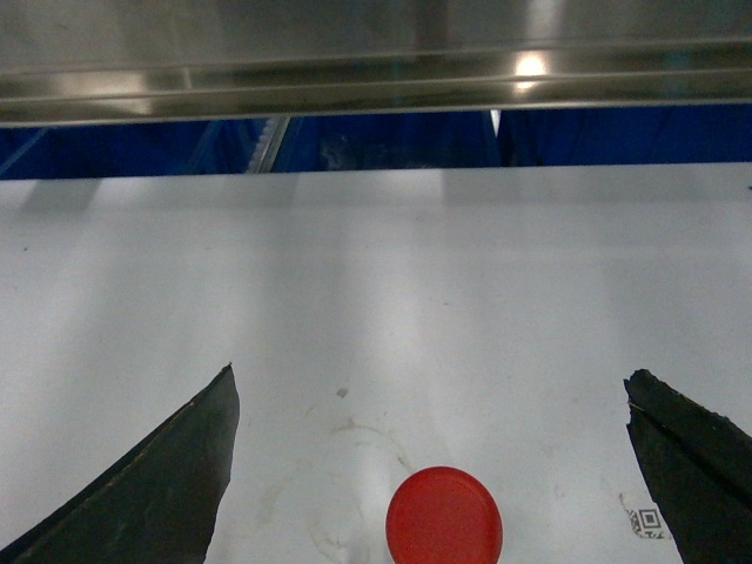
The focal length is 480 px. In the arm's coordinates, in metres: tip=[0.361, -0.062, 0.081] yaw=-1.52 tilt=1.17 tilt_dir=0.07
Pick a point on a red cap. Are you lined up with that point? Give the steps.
Red cap: pixel (444, 515)
Spot straight below the gripper: (426, 487)
Error right in the image ≈ 0.006 m
Error up in the image ≈ -0.009 m
Image right, in the arm's axes = (cos(yaw), sin(yaw)) = (cos(-1.52), sin(-1.52)) = (0.051, -0.999)
Image up, in the arm's axes = (-sin(yaw), cos(yaw)) = (0.999, 0.051)
Move = error right * image right + error up * image up = 0.006 * (0.051, -0.999) + (-0.009) * (0.999, 0.051) = (-0.009, -0.006) m
Target = tip + move = (0.361, -0.062) + (-0.009, -0.006) = (0.352, -0.068) m
Distance to move = sqrt((-0.009)^2 + (-0.006)^2) = 0.011 m
Lined up (within 0.02 m)? 0.011 < 0.02, so yes
